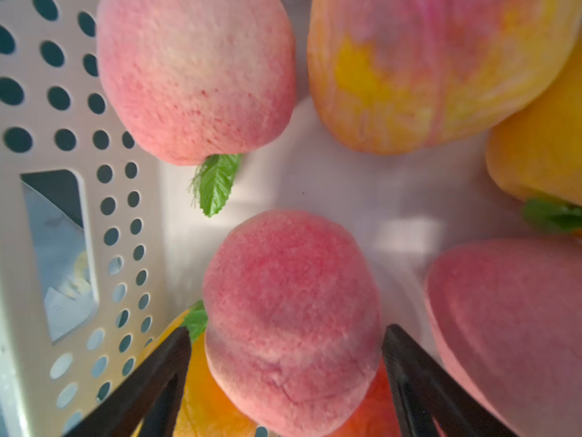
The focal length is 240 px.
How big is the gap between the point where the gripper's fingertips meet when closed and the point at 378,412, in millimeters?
51

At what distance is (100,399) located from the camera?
12.6 centimetres

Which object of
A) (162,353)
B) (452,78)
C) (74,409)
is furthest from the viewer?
(74,409)

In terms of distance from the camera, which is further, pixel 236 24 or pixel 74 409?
pixel 74 409

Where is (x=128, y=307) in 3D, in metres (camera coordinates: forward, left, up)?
(0.135, 0.090, -0.045)

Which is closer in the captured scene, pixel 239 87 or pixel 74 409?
pixel 239 87

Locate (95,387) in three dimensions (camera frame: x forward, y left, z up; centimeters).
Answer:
(12.1, 9.7, -7.7)

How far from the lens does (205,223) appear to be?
149 mm

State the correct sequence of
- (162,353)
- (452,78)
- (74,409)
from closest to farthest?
(452,78) → (162,353) → (74,409)

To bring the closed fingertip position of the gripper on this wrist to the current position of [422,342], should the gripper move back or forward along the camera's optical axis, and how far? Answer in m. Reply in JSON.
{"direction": "forward", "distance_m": 0.047}

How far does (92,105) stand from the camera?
10.4 cm

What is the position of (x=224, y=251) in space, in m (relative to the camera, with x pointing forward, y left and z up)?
(0.091, 0.025, -0.011)

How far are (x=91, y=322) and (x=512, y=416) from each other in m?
0.168

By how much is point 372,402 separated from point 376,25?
5.04 inches

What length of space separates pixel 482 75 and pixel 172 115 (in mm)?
86

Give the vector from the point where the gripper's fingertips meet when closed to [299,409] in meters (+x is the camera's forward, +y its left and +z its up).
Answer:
(-0.019, -0.005, -0.009)

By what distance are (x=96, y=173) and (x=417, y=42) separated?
5.20 inches

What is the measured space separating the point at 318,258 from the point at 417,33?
0.064 meters

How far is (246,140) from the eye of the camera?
8.5cm

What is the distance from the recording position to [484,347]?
89 mm

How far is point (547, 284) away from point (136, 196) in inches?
6.95

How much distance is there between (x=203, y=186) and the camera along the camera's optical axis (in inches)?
4.59

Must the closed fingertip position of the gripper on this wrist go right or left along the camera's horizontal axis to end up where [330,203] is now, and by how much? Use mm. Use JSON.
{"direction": "right", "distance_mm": 24}

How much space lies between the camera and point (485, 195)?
12.0 centimetres

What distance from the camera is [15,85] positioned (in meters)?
0.080

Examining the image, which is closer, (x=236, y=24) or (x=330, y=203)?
(x=236, y=24)

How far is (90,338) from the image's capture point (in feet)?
0.389
